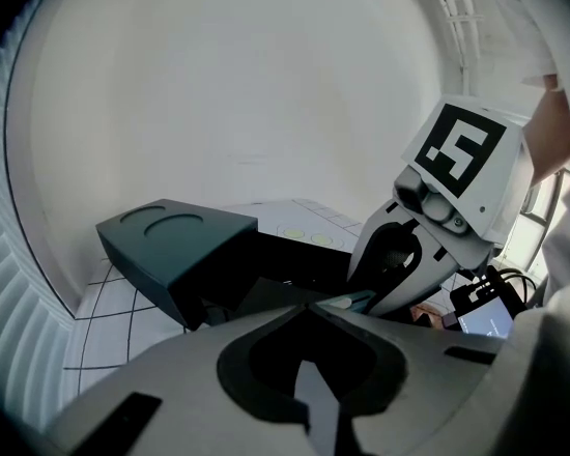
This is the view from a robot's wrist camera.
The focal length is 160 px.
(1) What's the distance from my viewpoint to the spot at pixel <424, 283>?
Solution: 3.3 inches
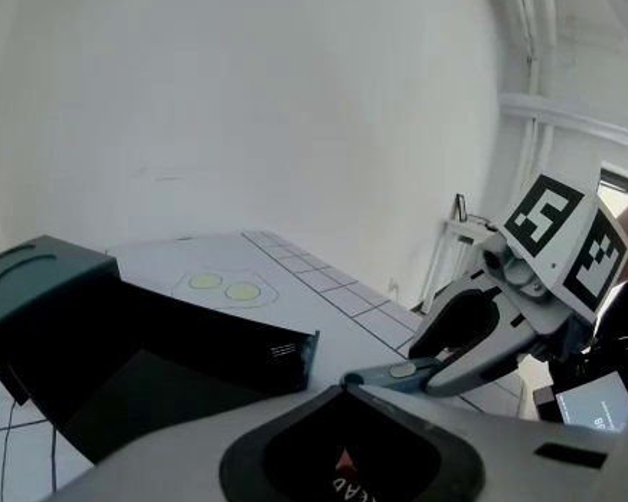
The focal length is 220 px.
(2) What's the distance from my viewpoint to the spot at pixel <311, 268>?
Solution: 15.1 inches
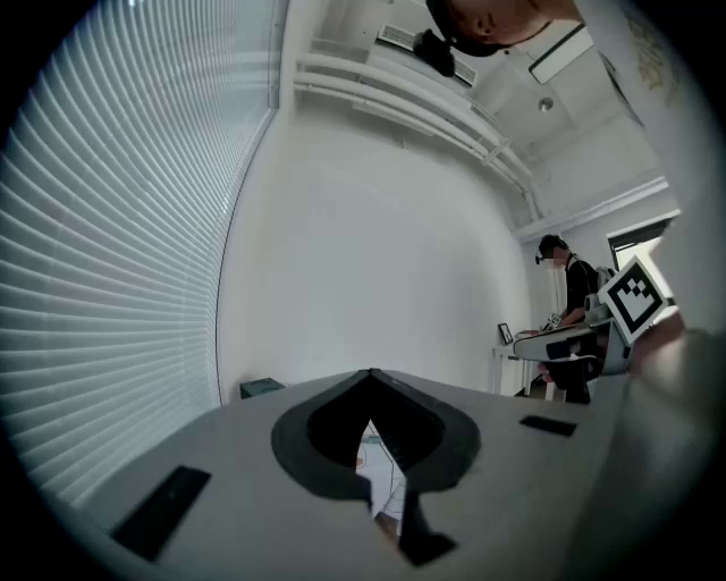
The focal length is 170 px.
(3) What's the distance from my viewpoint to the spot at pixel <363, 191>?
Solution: 43.8 inches
